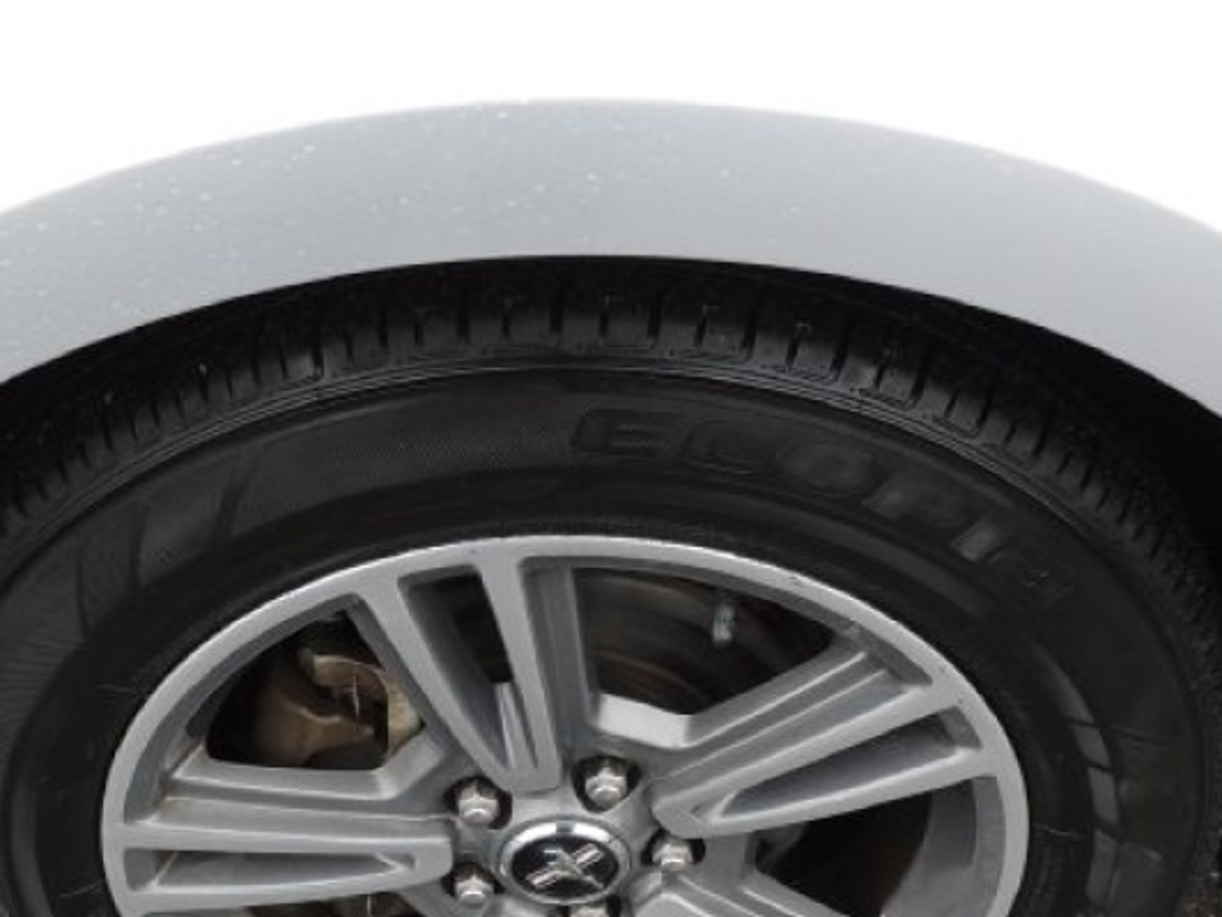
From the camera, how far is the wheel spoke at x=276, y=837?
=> 1.44 meters.
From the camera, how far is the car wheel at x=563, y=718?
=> 1.39 meters.
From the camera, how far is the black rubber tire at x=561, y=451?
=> 1.25 meters.
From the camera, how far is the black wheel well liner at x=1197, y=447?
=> 1.36 meters.
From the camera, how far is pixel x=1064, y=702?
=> 1.35 meters.
